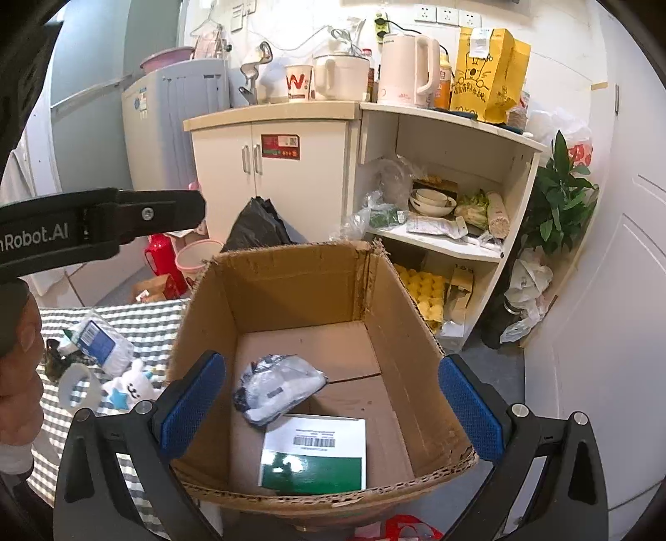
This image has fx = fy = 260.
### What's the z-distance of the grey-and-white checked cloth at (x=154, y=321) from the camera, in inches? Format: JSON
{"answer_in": 13.4}

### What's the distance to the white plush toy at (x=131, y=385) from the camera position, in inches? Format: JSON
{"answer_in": 8.2}

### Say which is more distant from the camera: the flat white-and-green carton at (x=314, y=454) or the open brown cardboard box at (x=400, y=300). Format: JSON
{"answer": "open brown cardboard box"}

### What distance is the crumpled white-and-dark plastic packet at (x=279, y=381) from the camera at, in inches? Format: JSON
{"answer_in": 8.3}

